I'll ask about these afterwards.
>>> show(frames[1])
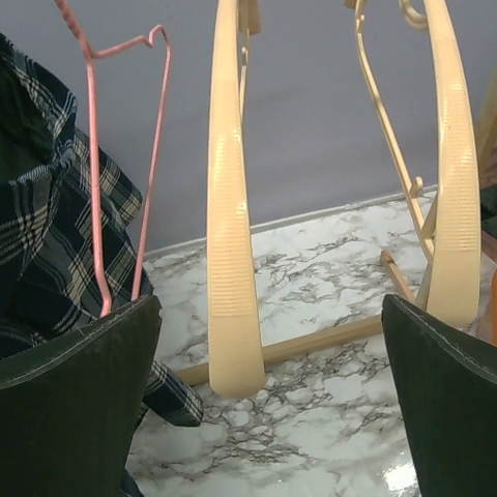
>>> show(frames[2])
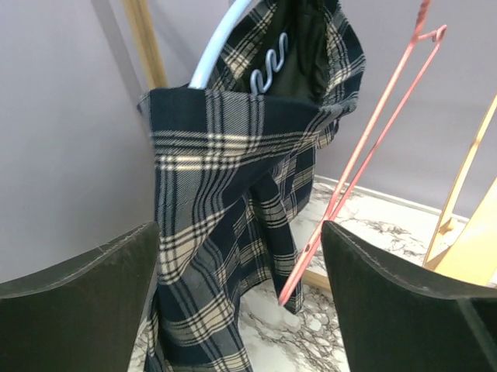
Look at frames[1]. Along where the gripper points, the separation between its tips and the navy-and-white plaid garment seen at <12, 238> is 2.7 inches.
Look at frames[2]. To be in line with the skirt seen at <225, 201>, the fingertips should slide 0.5 inches left.
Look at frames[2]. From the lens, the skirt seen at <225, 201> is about 9.2 inches away.
